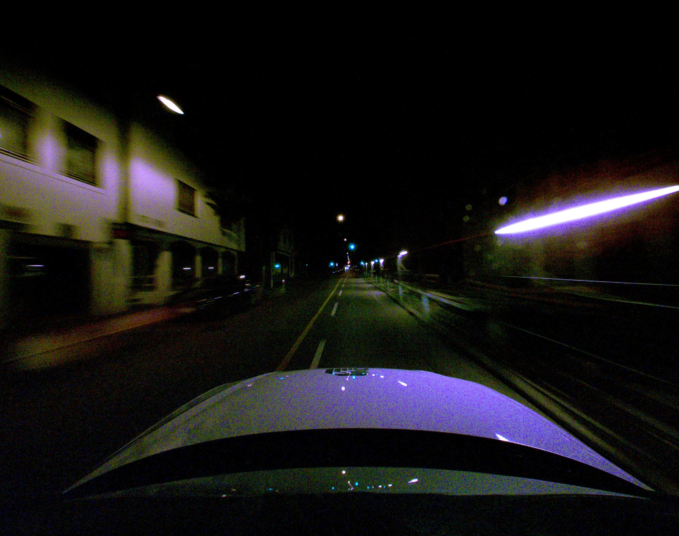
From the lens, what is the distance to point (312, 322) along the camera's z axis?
299 inches

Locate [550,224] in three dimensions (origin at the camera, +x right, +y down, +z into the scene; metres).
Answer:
(12.64, -2.54, 15.78)

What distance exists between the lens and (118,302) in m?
9.62

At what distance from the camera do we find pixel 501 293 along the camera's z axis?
37.6ft

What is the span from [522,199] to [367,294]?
40.9 feet

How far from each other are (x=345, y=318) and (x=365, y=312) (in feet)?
3.67

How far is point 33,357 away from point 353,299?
10.2 metres

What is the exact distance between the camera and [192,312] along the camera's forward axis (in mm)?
8432

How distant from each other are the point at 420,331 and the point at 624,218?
1216 centimetres

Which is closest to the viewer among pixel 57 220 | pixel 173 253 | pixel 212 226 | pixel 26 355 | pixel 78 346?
pixel 26 355

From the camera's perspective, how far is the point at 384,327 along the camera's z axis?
6811mm

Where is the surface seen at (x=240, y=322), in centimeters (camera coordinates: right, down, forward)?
(-300, 163, 814)

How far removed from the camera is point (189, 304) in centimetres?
831

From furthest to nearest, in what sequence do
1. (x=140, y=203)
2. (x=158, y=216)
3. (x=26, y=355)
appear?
(x=158, y=216) → (x=140, y=203) → (x=26, y=355)

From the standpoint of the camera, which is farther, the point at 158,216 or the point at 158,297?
the point at 158,297

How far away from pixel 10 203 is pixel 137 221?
3321 mm

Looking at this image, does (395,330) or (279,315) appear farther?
(279,315)

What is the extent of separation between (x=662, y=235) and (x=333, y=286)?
2231cm

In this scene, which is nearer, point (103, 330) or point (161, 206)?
point (103, 330)

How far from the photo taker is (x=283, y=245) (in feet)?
108

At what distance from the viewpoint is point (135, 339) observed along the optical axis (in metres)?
6.38

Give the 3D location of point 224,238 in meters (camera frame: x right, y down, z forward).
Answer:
(-7.17, -1.78, 16.74)

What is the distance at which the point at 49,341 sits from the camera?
5.96m
